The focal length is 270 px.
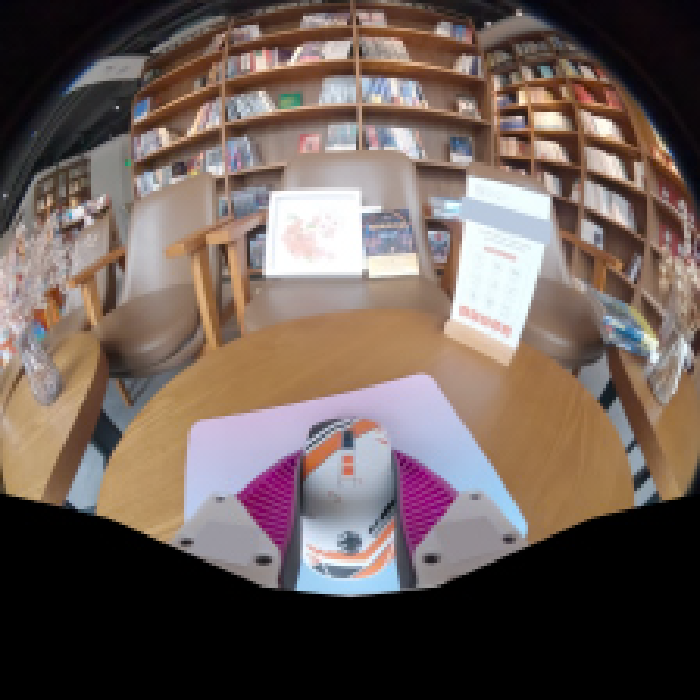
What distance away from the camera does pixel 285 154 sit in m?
1.500

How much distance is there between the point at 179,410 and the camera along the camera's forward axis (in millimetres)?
258

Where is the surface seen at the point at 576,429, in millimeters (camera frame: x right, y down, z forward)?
(256, 91, 216)

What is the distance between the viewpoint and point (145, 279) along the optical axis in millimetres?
804

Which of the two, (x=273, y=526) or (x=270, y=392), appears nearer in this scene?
(x=273, y=526)

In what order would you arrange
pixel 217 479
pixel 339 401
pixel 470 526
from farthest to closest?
pixel 339 401 → pixel 217 479 → pixel 470 526

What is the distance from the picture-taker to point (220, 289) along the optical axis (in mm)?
782

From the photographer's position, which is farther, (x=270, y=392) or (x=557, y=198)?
(x=557, y=198)

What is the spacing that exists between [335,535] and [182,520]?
0.148 meters

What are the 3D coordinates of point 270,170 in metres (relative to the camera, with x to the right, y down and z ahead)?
(-0.563, -1.258, 1.564)

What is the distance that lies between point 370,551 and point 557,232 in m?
1.194

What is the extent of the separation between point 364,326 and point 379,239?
0.480m

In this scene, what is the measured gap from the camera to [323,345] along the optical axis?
1.152ft

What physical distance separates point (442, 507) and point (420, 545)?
25 millimetres

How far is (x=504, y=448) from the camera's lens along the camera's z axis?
0.216 m

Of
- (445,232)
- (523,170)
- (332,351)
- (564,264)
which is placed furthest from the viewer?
(523,170)

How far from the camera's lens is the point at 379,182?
0.766m

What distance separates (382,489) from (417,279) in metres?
0.701

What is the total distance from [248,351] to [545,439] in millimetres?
369

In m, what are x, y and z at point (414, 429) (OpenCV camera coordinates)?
(0.059, 0.075, 0.241)

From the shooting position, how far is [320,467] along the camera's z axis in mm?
133

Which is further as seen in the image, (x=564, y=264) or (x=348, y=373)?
(x=564, y=264)

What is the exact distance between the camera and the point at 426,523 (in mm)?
82
